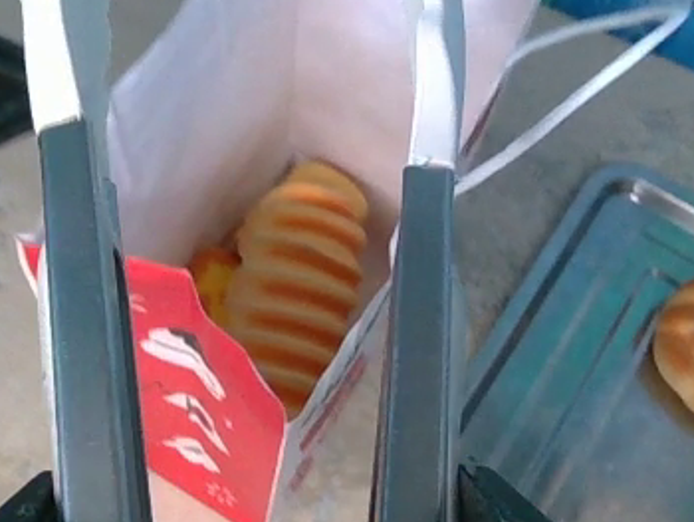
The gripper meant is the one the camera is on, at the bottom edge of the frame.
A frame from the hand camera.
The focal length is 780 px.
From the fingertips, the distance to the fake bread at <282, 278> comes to thirty centimetres.
